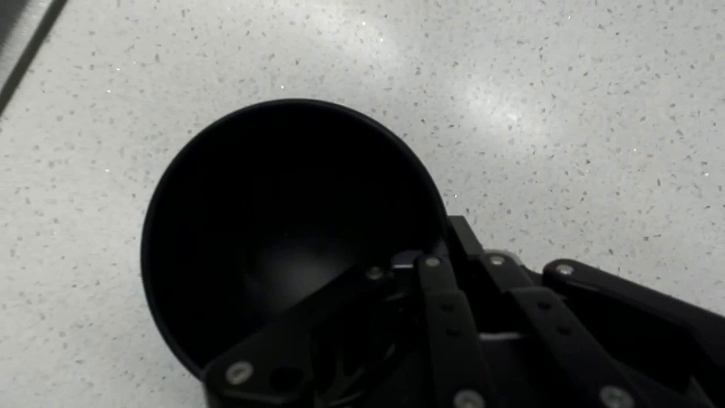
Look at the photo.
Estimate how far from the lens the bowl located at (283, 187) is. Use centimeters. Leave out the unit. 19.7
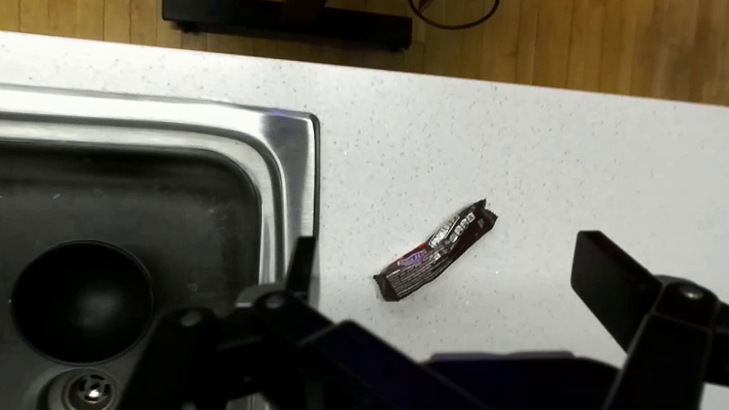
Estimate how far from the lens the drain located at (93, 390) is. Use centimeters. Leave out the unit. 47.4
